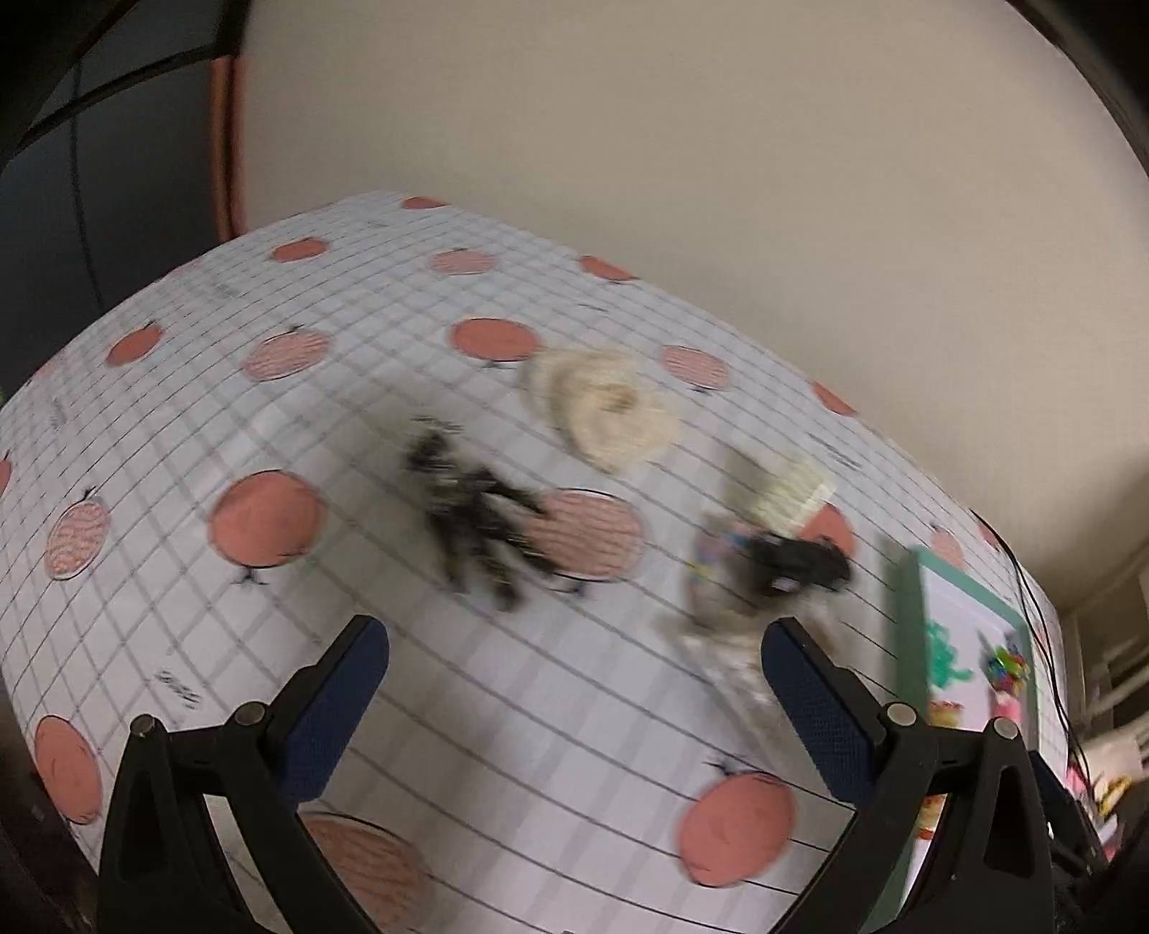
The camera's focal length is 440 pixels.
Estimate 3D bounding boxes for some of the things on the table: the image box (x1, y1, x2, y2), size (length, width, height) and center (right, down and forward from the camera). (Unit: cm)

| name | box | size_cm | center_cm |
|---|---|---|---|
| black toy figure | [406, 419, 557, 610] | [9.7, 4.4, 3.1] | [-5.1, 2.4, 21.1] |
| black toy figure | [749, 532, 851, 596] | [7.0, 3.3, 3.5] | [12.8, 6.3, 23.3] |

